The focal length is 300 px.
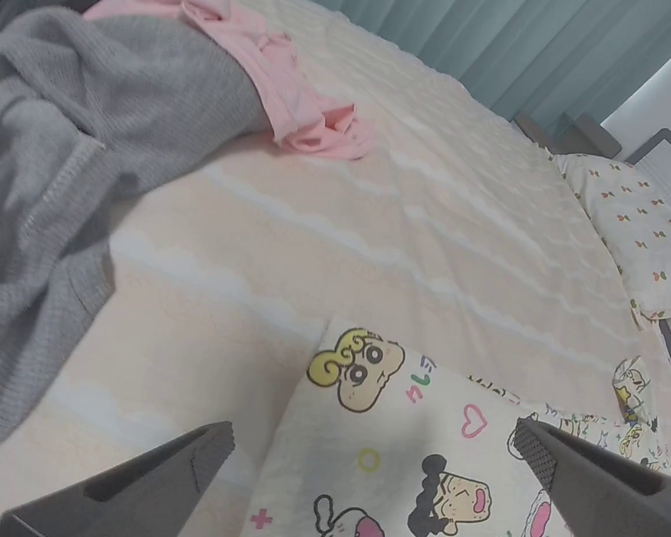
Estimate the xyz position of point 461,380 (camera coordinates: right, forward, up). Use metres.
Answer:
(0.076, 0.164, -0.068)

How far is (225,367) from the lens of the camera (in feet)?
0.42

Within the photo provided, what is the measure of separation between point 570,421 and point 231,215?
311mm

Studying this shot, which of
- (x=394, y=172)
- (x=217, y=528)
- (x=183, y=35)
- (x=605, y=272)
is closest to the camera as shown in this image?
(x=217, y=528)

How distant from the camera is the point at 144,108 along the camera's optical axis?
14.8cm

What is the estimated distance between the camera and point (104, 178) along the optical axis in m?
0.12

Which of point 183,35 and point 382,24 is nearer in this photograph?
point 183,35

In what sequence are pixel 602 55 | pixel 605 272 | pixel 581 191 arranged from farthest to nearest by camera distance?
pixel 602 55 > pixel 581 191 > pixel 605 272

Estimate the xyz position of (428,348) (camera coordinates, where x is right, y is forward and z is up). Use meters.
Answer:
(0.058, 0.180, -0.051)

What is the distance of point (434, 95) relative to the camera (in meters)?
0.58

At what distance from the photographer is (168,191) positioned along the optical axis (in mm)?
173

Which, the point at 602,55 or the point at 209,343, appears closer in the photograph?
the point at 209,343

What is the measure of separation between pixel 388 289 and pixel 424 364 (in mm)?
58

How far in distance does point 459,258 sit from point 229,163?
0.21 m

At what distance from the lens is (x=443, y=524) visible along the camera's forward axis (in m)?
0.12

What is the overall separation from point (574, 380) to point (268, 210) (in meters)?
0.33

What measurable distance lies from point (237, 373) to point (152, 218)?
0.333ft

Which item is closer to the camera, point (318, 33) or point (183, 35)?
point (183, 35)

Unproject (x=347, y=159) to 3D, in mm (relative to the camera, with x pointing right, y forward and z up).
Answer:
(10, 272, 103)

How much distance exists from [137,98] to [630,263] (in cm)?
92.6

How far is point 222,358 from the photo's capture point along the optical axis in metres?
0.13

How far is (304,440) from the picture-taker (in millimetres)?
116

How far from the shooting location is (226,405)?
0.12 m
